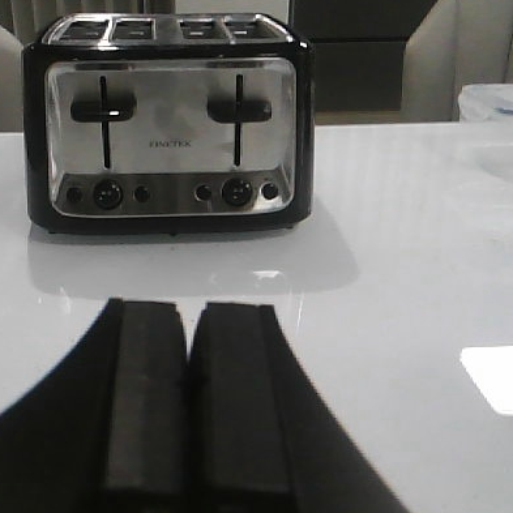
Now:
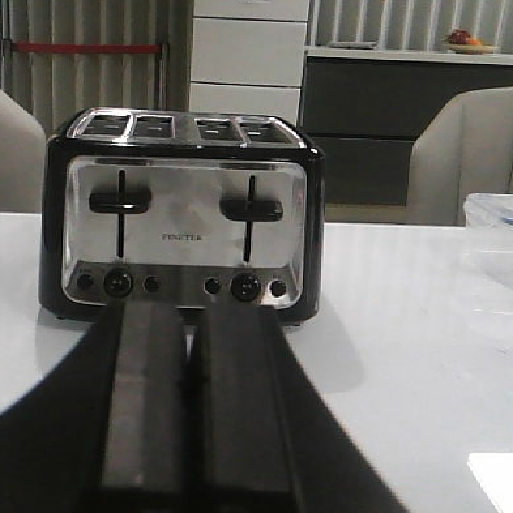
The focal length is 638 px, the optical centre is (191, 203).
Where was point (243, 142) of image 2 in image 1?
[228, 40]
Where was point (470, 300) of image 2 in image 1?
[465, 193]
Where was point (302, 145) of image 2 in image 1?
[289, 39]
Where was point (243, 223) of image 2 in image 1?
[232, 126]
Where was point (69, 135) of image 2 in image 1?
[45, 41]
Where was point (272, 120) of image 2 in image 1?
[258, 17]
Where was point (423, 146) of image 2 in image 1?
[417, 43]
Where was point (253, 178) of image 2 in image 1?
[241, 77]
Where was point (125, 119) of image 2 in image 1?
[104, 24]
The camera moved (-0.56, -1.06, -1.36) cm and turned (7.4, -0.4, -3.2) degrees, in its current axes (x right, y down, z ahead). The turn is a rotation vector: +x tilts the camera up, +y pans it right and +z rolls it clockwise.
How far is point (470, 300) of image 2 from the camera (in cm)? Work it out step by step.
In image 1: (465, 193)
Lens distortion: small
Corrected for the turn = (465, 193) rotated by (-7.4, 0.4, 3.2) degrees = (470, 291)
Parallax in y = 291 - 300 = -9 px, too small to triangulate
Depth by eye ~ 69.6 cm
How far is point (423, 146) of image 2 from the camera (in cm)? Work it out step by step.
In image 1: (417, 43)
Lens distortion: small
Corrected for the turn = (417, 43) rotated by (-7.4, 0.4, 3.2) degrees = (423, 141)
Parallax in y = 141 - 146 = -5 px, too small to triangulate
Depth by eye ~ 165.5 cm
